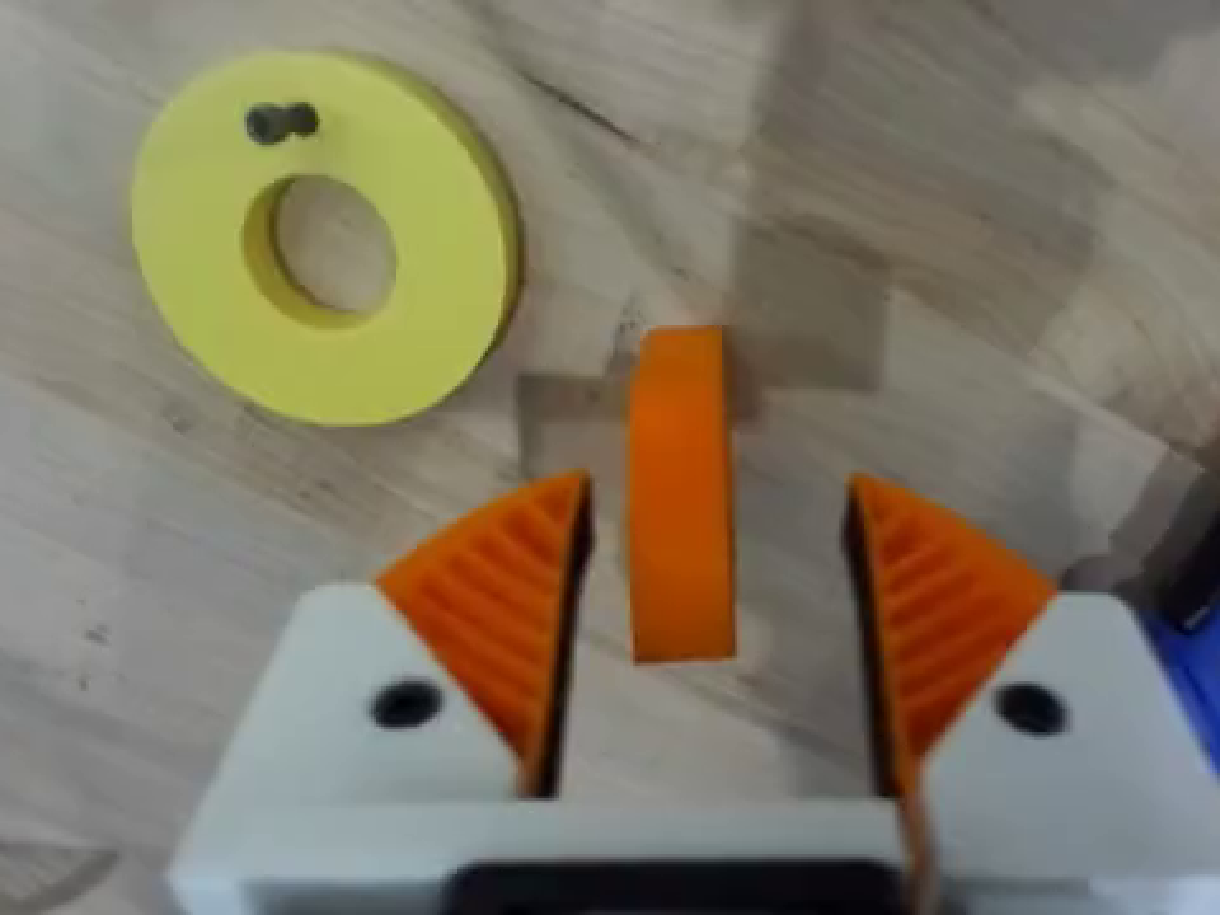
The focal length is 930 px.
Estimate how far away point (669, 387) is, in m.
0.202
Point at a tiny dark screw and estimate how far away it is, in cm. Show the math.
Pixel: (278, 123)
Endpoints: (245, 125), (316, 121)
Apparent size = √((316 - 245)² + (125 - 121)²) = 71 px
Physical size ≈ 1.5 cm
Distance = focal length × physical size / apparent size = 930 × 1.5 / 71 = 19.6 cm
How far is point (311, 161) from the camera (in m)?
0.211
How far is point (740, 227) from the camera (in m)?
0.230
